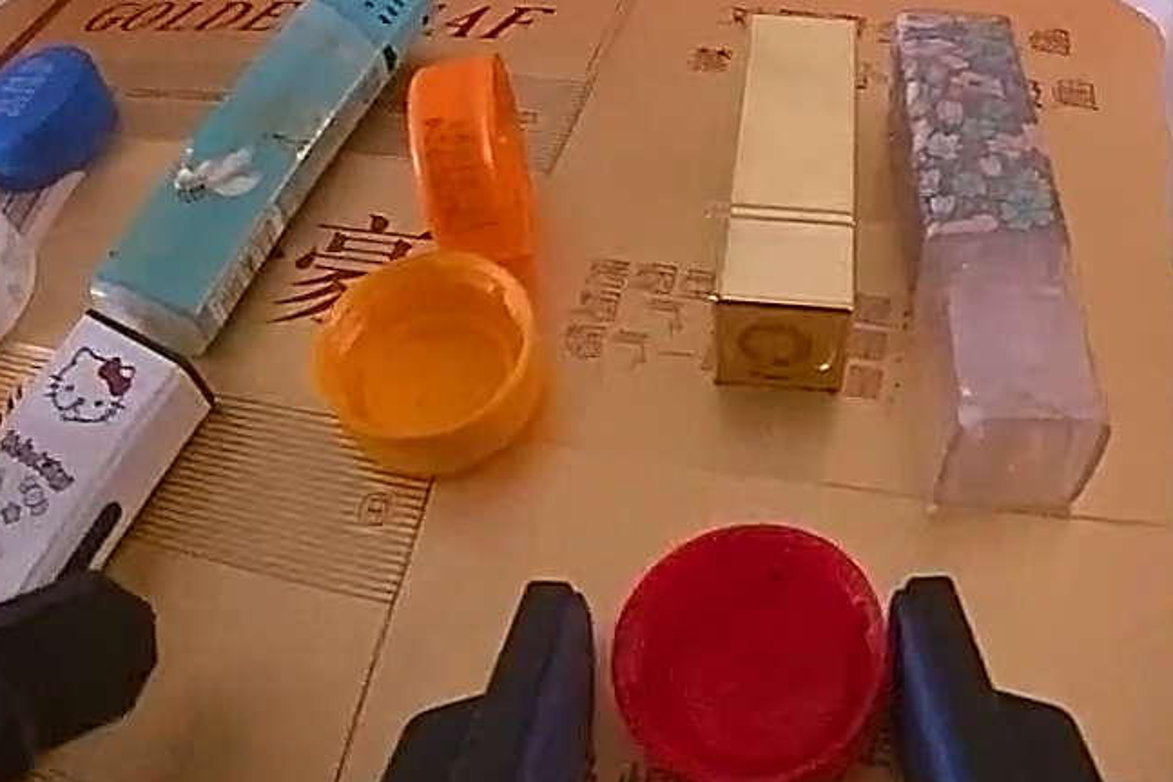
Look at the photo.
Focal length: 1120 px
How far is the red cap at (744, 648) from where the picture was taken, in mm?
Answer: 120 mm
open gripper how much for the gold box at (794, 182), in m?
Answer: 0.017 m
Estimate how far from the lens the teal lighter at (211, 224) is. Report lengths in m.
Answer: 0.157 m
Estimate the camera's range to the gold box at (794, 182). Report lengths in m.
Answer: 0.152 m
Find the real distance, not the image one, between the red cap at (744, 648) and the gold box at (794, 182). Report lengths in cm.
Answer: 6.4 cm
